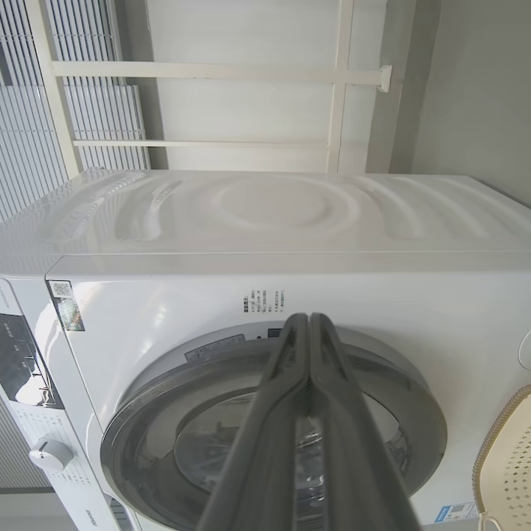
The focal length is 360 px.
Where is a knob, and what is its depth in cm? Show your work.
Location: (49, 454)
Edge pixels: (32, 446), (67, 463)
Size in pixels = √((67 - 32)² + (463 - 446)²) = 39 px
Physical size ≈ 5.6 cm
Distance from the camera = focal length · physical size / size in pixels = 360 · 5.6 / 39 = 51.7 cm
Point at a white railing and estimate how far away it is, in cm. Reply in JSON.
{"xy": [337, 76], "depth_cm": 112.4}
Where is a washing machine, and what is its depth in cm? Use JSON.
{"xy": [127, 293], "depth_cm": 40.5}
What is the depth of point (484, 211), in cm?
61.6
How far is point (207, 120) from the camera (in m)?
1.213
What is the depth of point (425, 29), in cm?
97.3
